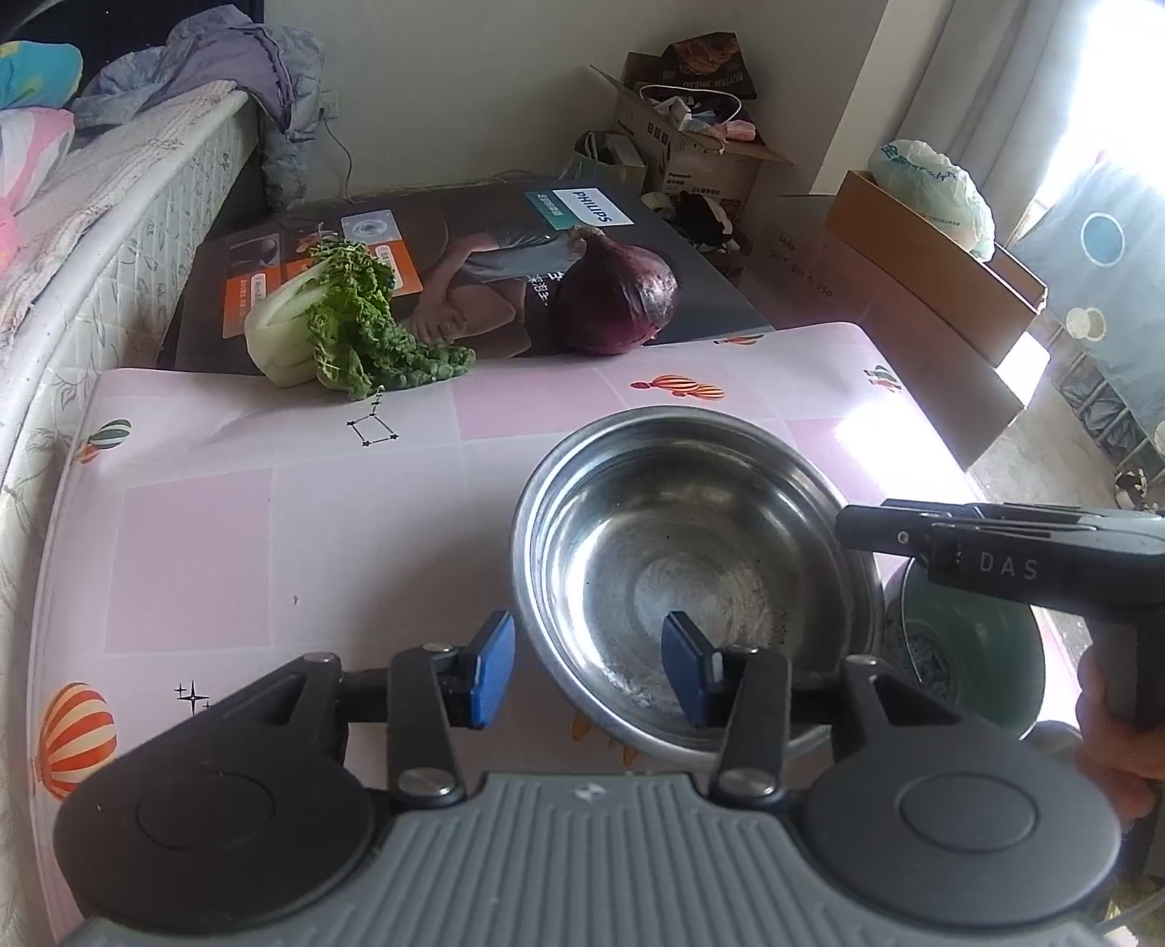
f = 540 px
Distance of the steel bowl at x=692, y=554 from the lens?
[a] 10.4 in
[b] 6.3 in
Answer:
a
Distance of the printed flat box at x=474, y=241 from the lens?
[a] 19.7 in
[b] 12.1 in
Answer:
a
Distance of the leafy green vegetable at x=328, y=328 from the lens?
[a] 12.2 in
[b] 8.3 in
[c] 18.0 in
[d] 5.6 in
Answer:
a
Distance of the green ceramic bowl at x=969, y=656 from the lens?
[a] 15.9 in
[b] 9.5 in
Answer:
b
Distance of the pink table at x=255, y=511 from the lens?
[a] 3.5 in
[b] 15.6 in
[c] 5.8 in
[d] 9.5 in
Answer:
d
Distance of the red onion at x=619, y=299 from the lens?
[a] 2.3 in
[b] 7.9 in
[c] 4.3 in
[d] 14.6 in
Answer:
d
